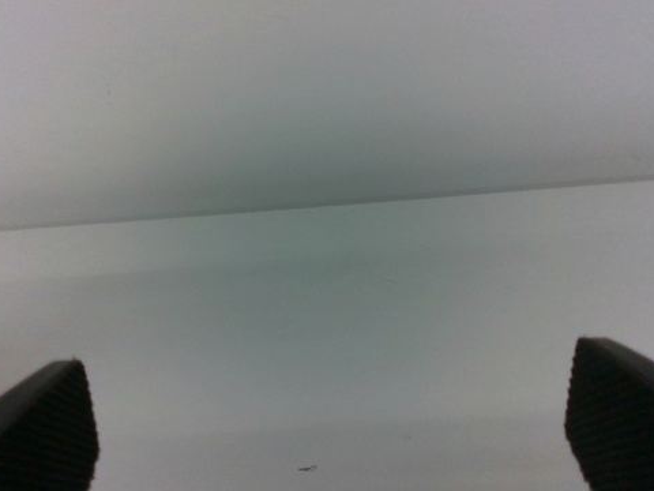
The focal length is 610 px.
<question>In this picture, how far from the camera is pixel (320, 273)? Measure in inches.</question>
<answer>19.8</answer>
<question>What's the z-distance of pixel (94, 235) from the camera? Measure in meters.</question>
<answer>0.592</answer>
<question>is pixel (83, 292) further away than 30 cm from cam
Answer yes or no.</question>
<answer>Yes</answer>
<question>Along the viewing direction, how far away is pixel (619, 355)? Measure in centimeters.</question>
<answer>11.5</answer>
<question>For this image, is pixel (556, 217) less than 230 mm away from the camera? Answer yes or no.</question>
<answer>No</answer>
